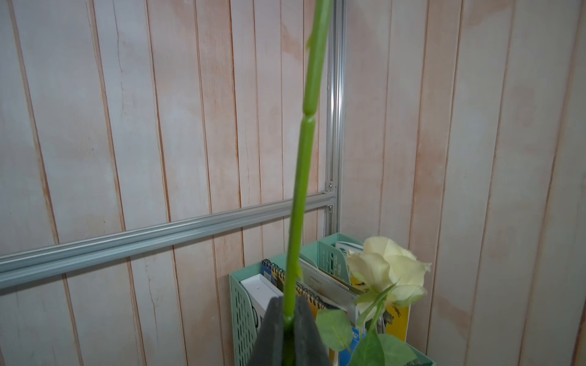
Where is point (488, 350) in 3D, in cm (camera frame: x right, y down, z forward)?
(36.7, 27.9, 37.3)

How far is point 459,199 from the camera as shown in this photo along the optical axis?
389mm

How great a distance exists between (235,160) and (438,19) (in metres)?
0.470

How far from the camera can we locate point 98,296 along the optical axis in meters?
0.313

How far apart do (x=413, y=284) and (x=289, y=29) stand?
0.527 metres

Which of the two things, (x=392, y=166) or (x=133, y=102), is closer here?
(x=133, y=102)

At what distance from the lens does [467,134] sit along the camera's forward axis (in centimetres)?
37.3

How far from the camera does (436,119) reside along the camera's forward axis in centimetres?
40.5

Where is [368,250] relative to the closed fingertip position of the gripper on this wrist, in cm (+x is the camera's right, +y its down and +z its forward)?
(9.1, 1.6, 13.5)

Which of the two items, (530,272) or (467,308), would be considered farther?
(467,308)

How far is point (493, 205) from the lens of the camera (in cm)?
35.6

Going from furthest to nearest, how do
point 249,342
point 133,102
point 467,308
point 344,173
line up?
1. point 344,173
2. point 467,308
3. point 249,342
4. point 133,102

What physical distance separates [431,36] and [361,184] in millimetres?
314

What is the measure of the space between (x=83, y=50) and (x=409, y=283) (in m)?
0.491

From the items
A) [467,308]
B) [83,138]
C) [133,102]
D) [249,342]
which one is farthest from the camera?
[467,308]

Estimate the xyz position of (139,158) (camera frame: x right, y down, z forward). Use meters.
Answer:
(-0.239, -0.043, 0.331)

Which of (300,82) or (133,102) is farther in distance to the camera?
(300,82)

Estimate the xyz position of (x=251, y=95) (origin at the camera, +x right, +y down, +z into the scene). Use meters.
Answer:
(-0.078, -0.182, 0.435)

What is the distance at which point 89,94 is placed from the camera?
0.948 ft

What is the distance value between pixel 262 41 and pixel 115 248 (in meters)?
0.453

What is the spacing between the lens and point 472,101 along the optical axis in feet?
1.200

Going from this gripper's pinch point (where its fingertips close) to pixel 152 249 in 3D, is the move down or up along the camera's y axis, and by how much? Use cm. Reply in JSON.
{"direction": "down", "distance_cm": 4.8}

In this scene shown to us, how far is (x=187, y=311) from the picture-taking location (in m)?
0.397

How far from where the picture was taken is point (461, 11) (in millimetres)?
367

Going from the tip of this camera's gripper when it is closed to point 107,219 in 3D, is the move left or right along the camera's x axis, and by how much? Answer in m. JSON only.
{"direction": "left", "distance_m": 0.276}

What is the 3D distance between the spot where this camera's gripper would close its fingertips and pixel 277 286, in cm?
30.6

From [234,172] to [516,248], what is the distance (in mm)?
515
